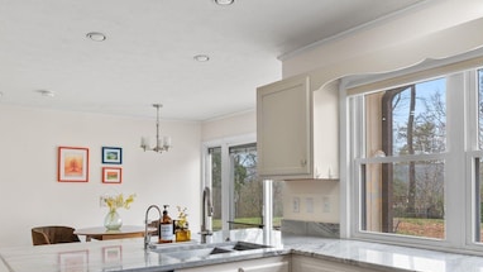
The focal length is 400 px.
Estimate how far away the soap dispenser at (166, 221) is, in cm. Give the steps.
Edges: (165, 204), (166, 243)
Actual size ≈ 25.2 cm
Size in the image = √((166 - 165)² + (243 - 204)²) = 39 px
Distance = focal length · actual size / size in the image = 400 · 25.2 / 39 = 258.5 cm
